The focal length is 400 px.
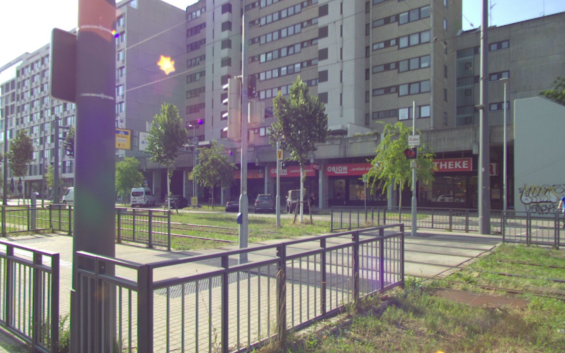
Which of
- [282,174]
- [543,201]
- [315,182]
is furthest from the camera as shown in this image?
[315,182]

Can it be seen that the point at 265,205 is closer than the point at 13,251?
No

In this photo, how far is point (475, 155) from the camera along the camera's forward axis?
3732cm

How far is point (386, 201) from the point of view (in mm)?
43033

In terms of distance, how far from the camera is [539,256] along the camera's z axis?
372 inches

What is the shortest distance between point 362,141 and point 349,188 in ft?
32.0

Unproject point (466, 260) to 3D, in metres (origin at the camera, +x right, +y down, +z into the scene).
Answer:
(3.99, 1.76, 8.93)

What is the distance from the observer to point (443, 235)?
1456 cm

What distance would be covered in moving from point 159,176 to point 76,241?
4969cm

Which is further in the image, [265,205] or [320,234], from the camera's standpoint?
[265,205]

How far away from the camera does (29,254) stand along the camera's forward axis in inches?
344

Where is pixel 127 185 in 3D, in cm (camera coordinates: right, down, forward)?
(-2011, 112, 5076)

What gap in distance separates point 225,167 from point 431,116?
2356 centimetres

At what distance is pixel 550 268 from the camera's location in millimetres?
8239

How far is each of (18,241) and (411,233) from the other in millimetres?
12988

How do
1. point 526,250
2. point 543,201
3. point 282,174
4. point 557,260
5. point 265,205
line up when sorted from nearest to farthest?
1. point 557,260
2. point 526,250
3. point 543,201
4. point 265,205
5. point 282,174

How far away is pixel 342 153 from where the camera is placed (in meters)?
37.4

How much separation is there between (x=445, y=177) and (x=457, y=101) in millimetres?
16391

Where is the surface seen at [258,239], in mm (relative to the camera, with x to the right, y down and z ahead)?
(-787, 1929, 12673)

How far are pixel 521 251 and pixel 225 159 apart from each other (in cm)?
3247

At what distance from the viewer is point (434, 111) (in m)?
45.9

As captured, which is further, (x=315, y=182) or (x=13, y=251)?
(x=315, y=182)

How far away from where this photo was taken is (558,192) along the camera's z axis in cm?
2792
